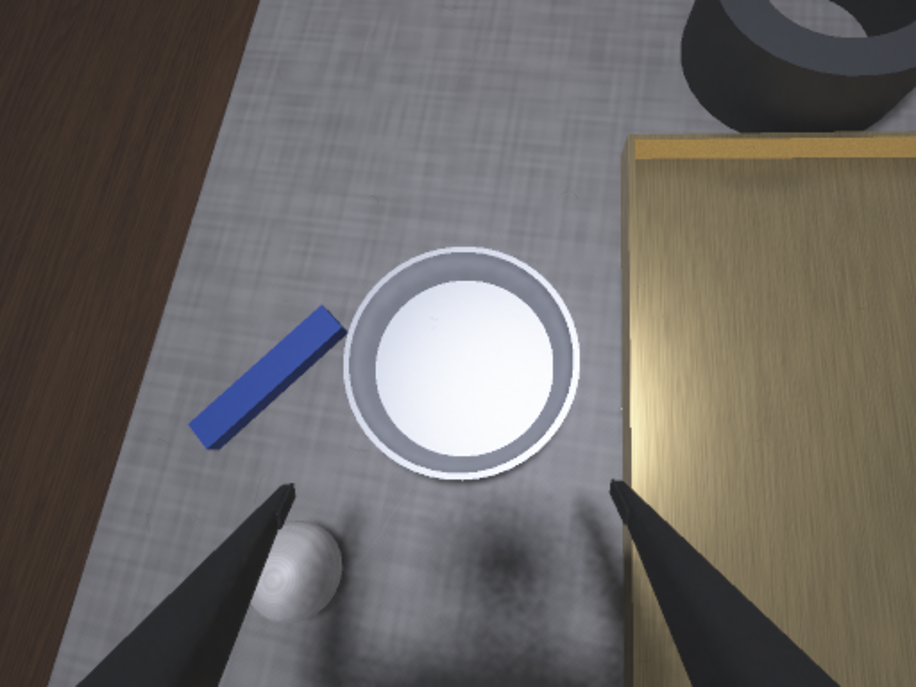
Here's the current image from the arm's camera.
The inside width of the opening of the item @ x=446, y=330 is 10.1 cm.
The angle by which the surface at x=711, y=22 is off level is 90°.
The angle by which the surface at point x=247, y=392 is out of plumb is 90°.
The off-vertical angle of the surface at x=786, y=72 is 1°.
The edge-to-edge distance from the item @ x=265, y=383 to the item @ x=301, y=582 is 5.3 cm.
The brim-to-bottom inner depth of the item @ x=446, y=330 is 1.8 cm.
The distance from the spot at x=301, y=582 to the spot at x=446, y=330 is 12.6 cm.
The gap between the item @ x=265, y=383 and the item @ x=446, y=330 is 1.0 cm.
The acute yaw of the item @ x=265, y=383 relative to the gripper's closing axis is 42°.
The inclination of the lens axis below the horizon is 75°.
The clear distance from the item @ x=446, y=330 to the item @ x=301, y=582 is 4.2 cm.
